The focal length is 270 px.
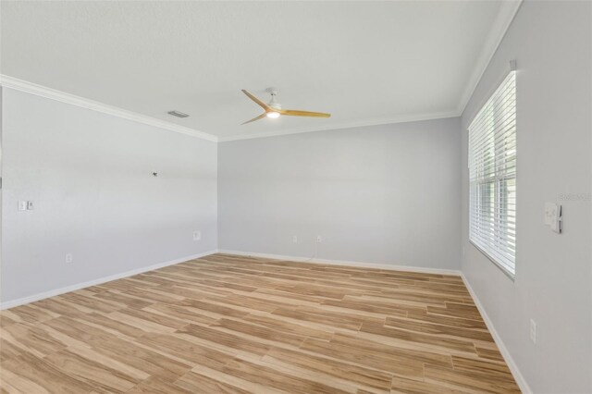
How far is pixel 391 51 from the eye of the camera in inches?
97.0

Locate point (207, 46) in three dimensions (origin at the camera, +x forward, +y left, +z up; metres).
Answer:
(2.38, 0.78, 1.33)

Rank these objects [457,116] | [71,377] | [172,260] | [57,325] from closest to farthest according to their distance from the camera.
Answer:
[71,377] → [57,325] → [457,116] → [172,260]

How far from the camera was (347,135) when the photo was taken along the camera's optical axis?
4.88m

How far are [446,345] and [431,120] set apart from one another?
3.39 m

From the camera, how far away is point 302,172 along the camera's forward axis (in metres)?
5.23

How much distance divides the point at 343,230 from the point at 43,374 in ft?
13.3

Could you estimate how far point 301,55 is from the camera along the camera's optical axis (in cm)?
252

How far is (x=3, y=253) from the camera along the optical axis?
9.83 ft

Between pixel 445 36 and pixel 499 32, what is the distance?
376 mm

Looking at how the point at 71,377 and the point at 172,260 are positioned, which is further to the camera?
the point at 172,260

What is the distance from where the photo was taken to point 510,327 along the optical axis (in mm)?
1930

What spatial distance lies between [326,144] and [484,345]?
3.72m

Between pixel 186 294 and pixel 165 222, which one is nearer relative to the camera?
pixel 186 294

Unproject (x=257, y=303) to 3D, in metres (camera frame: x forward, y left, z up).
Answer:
(3.16, 0.45, -1.26)

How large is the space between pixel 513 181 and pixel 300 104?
2726 mm

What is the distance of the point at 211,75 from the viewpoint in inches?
115

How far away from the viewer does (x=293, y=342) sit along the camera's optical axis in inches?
90.4

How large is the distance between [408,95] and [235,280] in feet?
11.7

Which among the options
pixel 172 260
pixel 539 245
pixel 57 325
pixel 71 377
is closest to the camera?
pixel 539 245

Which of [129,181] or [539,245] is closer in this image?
[539,245]

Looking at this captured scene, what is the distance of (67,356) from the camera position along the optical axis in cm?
213

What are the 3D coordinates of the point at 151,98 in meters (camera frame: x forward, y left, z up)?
(3.62, 1.95, 1.33)
